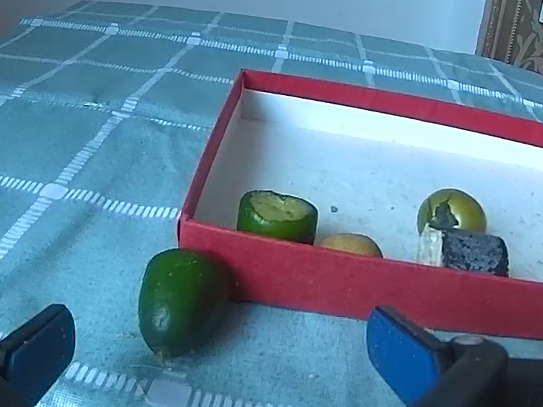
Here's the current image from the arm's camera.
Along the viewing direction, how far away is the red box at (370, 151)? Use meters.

0.33 meters.

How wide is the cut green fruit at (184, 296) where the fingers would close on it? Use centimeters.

3 centimeters.

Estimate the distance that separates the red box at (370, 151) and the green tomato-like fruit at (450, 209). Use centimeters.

11 centimeters.

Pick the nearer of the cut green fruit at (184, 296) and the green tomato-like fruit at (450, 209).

The cut green fruit.

